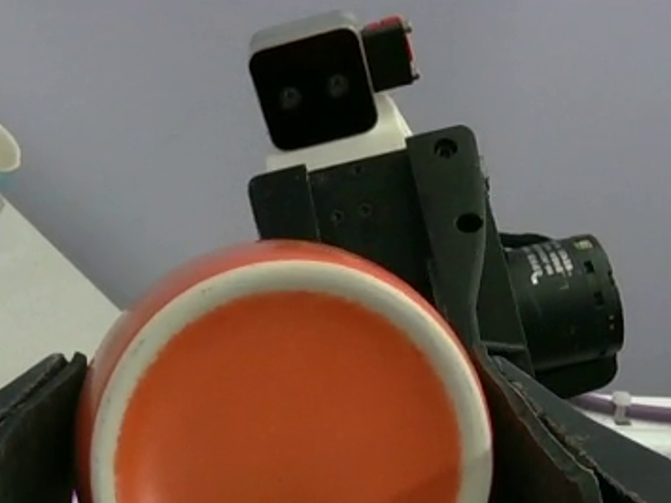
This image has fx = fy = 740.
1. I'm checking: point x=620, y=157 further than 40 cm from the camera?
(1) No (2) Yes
2
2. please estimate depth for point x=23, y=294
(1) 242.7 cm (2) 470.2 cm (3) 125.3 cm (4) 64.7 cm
4
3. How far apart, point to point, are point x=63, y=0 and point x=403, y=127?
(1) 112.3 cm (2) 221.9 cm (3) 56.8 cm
3
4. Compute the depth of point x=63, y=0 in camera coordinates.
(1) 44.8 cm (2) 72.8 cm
2
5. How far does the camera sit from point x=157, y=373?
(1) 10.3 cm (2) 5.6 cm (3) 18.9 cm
1
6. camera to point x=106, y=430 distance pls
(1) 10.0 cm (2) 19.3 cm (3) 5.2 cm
1
